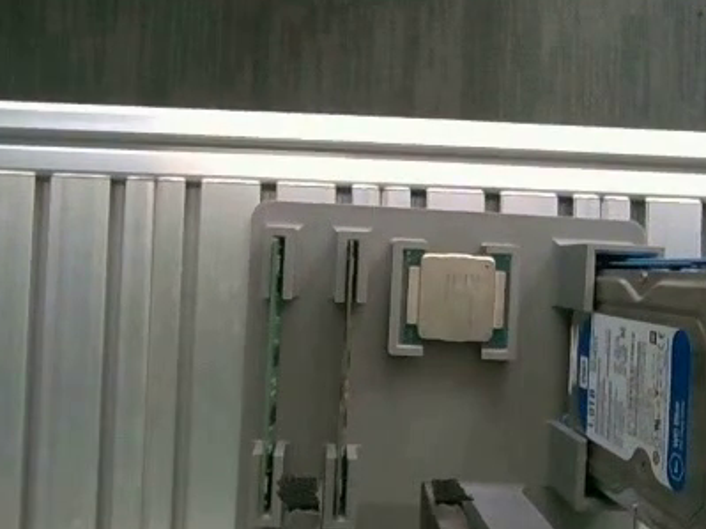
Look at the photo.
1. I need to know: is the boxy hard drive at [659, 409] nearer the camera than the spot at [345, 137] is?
Yes.
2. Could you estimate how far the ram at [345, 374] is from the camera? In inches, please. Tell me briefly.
Along the camera's viewing axis, the ram at [345, 374] is 14.0 inches out.
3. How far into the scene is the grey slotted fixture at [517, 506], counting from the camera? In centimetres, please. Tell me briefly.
The range from the camera to the grey slotted fixture at [517, 506] is 34.1 centimetres.
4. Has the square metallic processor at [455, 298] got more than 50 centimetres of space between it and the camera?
No.
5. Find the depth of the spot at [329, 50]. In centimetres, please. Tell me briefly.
Looking through the camera, the spot at [329, 50] is about 120.9 centimetres away.
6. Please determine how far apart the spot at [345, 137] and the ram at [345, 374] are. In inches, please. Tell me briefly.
The straight-line distance between the spot at [345, 137] and the ram at [345, 374] is 4.9 inches.
